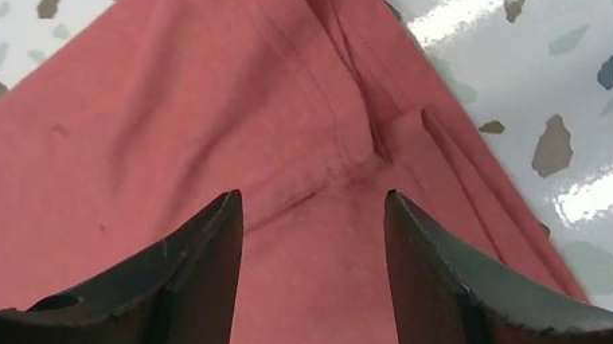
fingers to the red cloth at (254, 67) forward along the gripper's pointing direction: 8 cm.
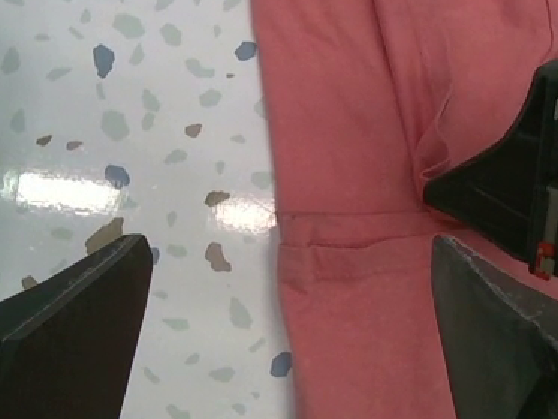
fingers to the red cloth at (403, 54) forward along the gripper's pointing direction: 24 cm.
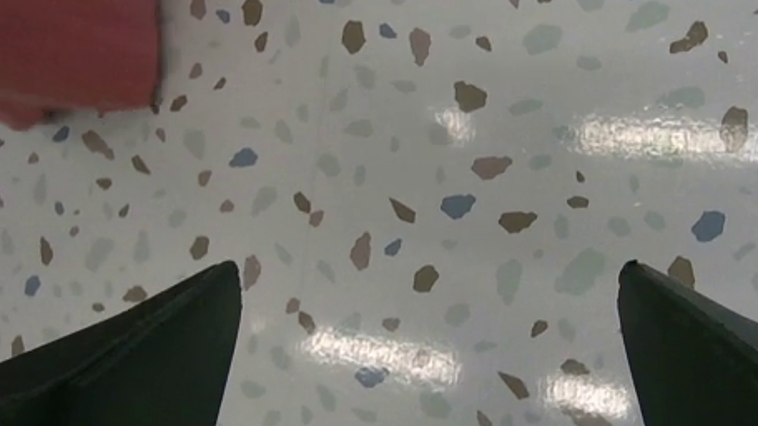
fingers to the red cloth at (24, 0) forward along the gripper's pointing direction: 21 cm.
